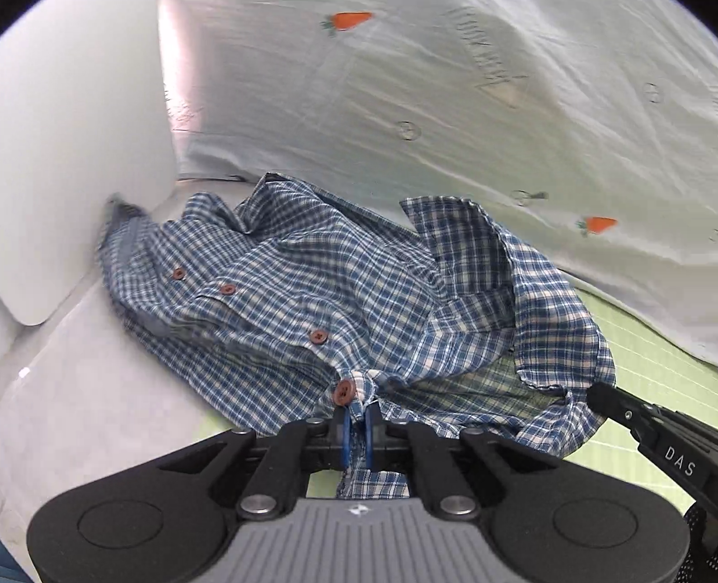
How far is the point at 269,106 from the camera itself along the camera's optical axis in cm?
44.6

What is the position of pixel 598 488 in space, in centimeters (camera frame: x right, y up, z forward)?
(5.1, -4.0, 4.8)

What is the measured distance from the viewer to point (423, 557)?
0.04m

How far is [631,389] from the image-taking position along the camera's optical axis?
0.33m

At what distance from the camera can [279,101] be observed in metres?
0.43

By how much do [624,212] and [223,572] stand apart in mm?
564

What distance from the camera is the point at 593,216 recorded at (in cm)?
39.8

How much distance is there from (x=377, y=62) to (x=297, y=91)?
12.8 centimetres

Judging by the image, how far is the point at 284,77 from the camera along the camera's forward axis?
0.41 m

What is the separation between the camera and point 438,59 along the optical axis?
326mm

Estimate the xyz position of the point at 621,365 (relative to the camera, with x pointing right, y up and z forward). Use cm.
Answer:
(37.4, -9.7, 35.7)

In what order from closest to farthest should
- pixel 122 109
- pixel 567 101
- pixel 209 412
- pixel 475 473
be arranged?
pixel 475 473 → pixel 209 412 → pixel 567 101 → pixel 122 109

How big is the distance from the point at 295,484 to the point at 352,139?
460 mm

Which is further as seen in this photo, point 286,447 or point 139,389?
point 139,389

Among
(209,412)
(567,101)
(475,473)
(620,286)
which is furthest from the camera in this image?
(620,286)

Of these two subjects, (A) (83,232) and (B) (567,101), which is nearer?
(B) (567,101)

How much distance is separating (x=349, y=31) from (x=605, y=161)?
0.38m

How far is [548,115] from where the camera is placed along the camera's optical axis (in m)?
0.33

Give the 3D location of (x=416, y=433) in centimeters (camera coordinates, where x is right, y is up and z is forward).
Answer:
(1.7, -4.1, 9.1)

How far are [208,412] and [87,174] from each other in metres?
0.40

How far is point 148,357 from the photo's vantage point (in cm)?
28.3

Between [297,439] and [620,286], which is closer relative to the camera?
[297,439]

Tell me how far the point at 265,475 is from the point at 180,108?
649mm
